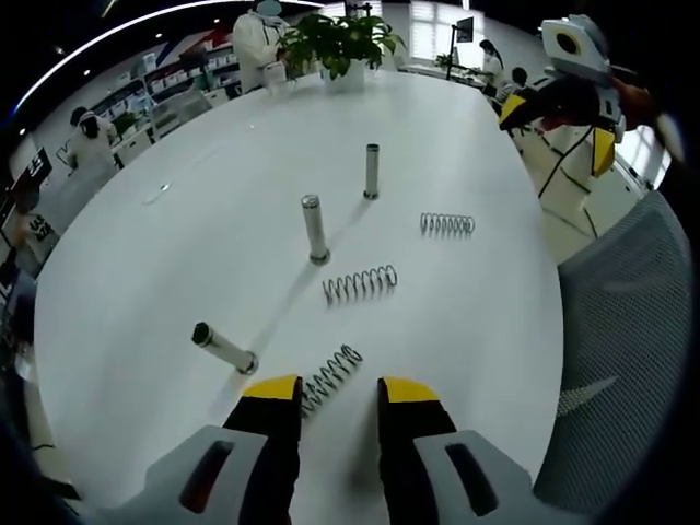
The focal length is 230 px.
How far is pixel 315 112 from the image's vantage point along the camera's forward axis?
447 millimetres

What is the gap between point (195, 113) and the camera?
1.556m

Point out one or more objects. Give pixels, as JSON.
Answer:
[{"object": "grey mesh chair", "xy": [623, 329]}]

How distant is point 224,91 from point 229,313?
346.0 centimetres

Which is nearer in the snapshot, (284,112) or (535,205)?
(535,205)

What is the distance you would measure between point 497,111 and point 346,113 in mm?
2801

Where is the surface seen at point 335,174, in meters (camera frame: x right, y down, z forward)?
(-0.011, -0.119, 0.261)

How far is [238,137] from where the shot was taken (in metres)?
0.393

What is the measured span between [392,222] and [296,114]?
440mm

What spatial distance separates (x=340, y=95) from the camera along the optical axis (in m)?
0.565

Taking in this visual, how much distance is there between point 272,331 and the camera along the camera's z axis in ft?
0.496

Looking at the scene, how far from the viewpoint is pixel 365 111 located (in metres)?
0.438

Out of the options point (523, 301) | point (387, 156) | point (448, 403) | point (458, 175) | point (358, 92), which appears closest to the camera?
point (448, 403)

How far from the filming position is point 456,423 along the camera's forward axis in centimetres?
10.8

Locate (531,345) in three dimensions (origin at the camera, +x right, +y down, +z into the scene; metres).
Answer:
(0.146, 0.056, 0.130)

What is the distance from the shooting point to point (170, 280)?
181mm

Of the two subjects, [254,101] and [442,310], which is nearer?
[442,310]

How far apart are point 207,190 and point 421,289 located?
298 millimetres
